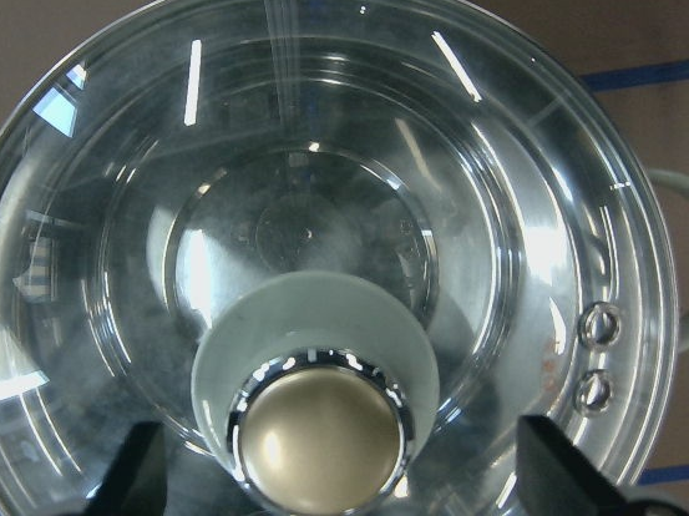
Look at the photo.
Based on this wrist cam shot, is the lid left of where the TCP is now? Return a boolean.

true

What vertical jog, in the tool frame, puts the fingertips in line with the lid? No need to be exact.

0.03 m up

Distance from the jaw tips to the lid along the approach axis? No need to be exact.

0.11 m

